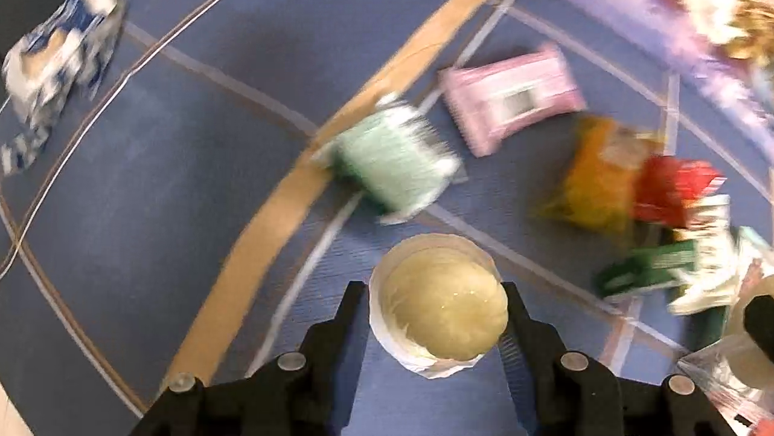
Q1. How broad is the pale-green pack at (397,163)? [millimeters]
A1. Roughly 54mm.

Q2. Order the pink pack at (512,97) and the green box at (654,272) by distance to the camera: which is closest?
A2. The green box.

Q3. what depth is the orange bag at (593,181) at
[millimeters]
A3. Roughly 203mm.

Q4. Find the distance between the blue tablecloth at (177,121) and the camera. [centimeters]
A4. Roughly 21.2cm.

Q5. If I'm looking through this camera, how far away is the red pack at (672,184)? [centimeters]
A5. Roughly 20.5cm.

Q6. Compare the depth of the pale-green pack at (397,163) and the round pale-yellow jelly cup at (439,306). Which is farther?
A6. The pale-green pack.

